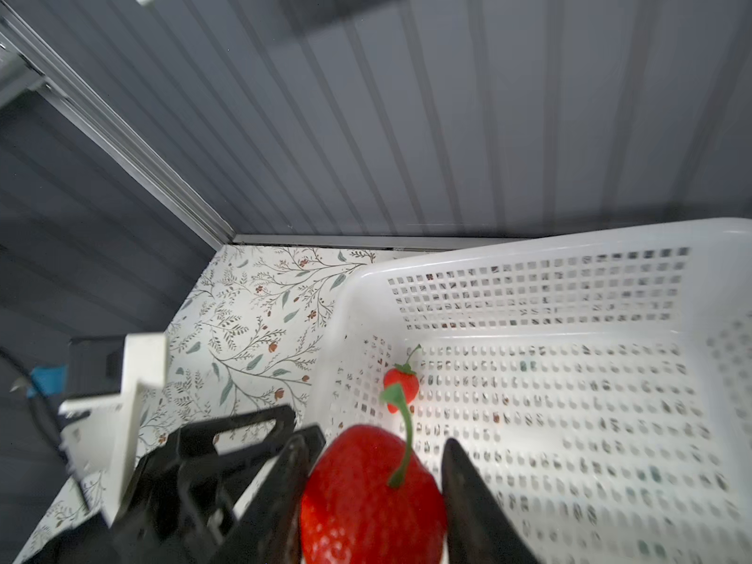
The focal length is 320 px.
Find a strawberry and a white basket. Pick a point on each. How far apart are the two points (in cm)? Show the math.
Strawberry: pixel (371, 515), depth ≈ 7.0 cm
White basket: pixel (625, 365), depth ≈ 28.9 cm
Offset in the image plane ≈ 23.0 cm
Depth offset = 28.9 - 7.0 = 21.9 cm
Straight-line distance = √(offset in the image plane² + depth offset²) = √(23.0² + 21.9²) = 31.8 cm
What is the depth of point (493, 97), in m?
0.30
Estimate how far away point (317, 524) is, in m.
0.07
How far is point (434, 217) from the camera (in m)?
0.46
